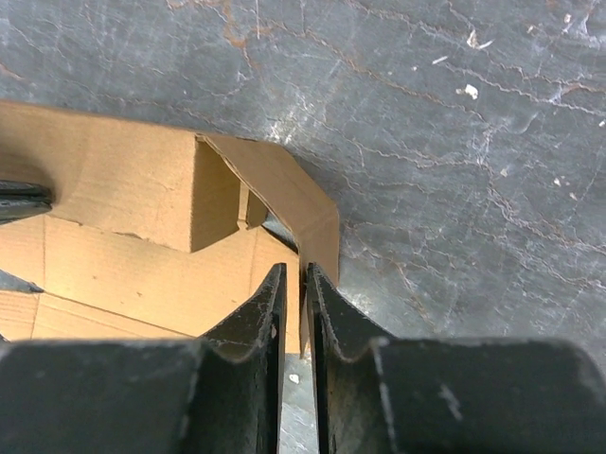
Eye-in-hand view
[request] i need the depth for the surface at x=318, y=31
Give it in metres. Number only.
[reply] 0.21
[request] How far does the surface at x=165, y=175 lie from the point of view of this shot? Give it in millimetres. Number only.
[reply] 145
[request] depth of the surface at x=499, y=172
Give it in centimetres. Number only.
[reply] 19
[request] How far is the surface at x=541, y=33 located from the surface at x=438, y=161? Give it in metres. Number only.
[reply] 0.08
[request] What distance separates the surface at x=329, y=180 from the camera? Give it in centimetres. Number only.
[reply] 22
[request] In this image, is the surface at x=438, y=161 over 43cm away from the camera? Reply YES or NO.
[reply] NO
